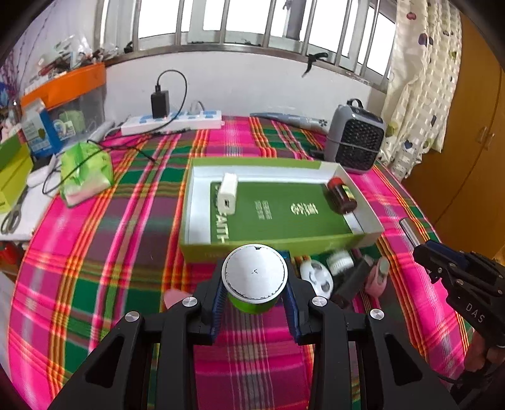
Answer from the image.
If you scanned the image starting at its left edge, which would you reach last, the green packet @ column 93, row 175 or the white round lid @ column 255, row 271? The white round lid.
Which way should the gripper drift, right or left, to steer clear of the green packet @ column 93, row 175? Right.
